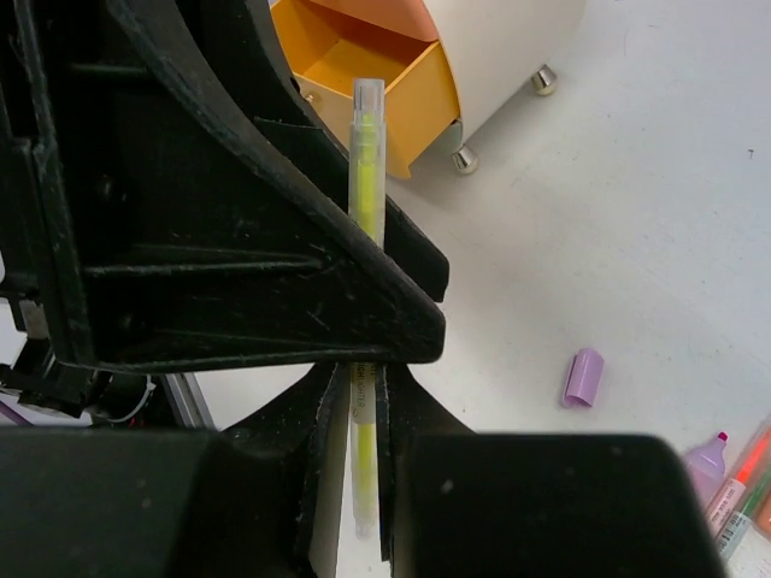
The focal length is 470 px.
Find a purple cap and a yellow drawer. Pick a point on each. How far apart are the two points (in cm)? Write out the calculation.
Purple cap: pixel (584, 373), depth ≈ 34.5 cm
Yellow drawer: pixel (330, 47), depth ≈ 51.5 cm
Gap across the image ≈ 39.0 cm
Depth gap = 51.5 − 34.5 = 17.0 cm
Distance = √(gap across the image² + depth gap²) = √(39.0² + 17.0²) = 42.5 cm
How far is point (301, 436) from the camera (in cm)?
7.4
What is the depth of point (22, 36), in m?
0.082
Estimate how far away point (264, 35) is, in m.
0.136
